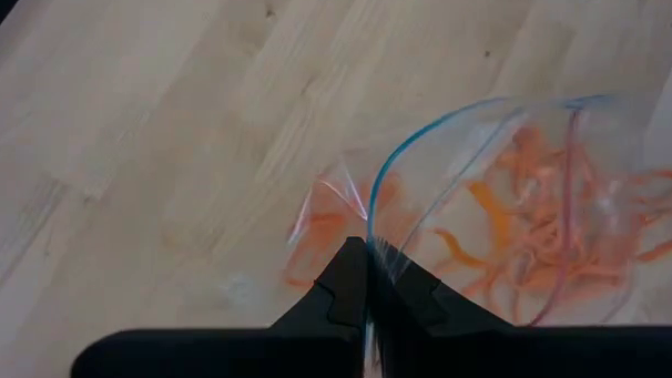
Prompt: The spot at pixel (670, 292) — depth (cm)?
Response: About 27.6 centimeters from the camera.

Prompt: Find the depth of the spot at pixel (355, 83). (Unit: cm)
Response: Close to 27.4 centimeters.

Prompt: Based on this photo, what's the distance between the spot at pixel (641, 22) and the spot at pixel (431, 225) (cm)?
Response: I'd say 25.6 centimeters.

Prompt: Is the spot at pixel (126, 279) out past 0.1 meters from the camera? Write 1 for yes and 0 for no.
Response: 1

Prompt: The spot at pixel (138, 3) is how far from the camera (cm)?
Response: It's roughly 26.6 centimeters from the lens.

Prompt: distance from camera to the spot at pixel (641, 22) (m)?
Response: The camera is 0.300 meters from the spot at pixel (641, 22).

